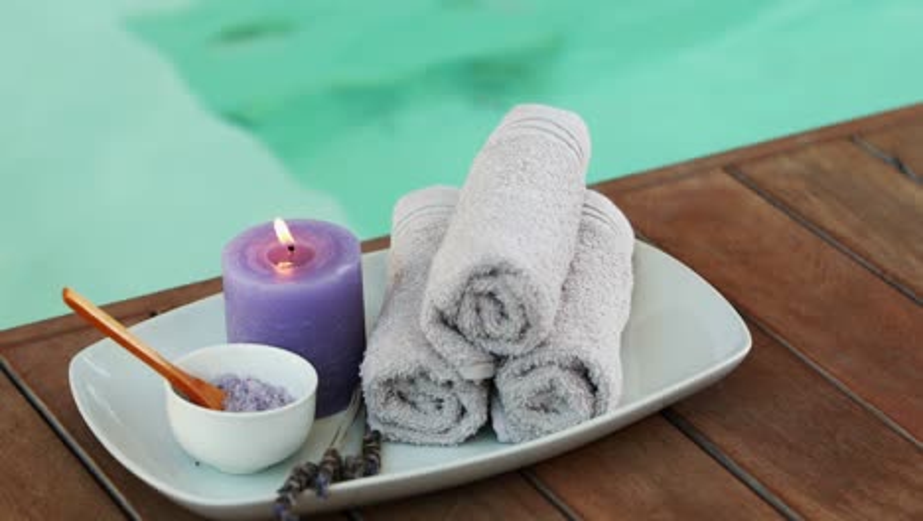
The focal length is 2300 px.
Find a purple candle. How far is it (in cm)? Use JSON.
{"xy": [300, 298], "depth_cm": 117.6}
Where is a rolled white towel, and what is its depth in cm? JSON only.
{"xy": [509, 241], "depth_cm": 114.6}
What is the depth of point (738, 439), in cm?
119.8
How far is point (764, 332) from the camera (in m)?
1.287
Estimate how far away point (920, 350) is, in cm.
127.1
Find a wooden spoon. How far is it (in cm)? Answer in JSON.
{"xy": [146, 354], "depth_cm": 114.8}
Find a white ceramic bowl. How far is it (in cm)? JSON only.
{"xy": [245, 427], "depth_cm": 112.7}
